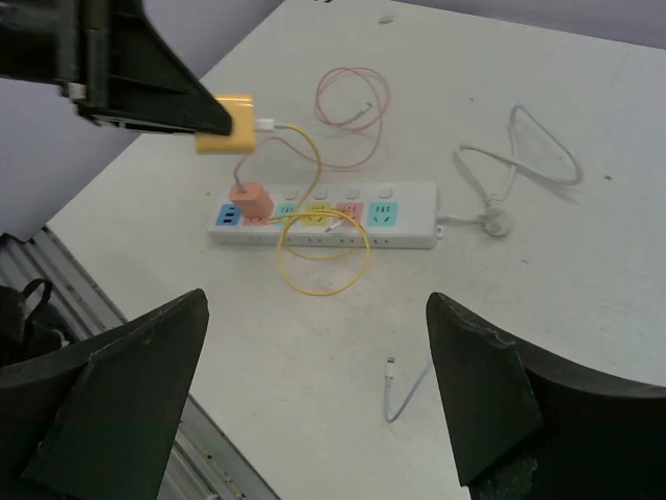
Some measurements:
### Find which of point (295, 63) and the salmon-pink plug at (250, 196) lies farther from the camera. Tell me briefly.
Farther: point (295, 63)

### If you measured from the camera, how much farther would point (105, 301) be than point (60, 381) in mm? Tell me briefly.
Roughly 518 millimetres.

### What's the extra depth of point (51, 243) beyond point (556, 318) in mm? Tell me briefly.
About 295 millimetres further away.

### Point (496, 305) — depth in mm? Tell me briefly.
The camera is 420 millimetres from point (496, 305).

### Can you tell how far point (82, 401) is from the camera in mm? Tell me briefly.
Approximately 76 millimetres.

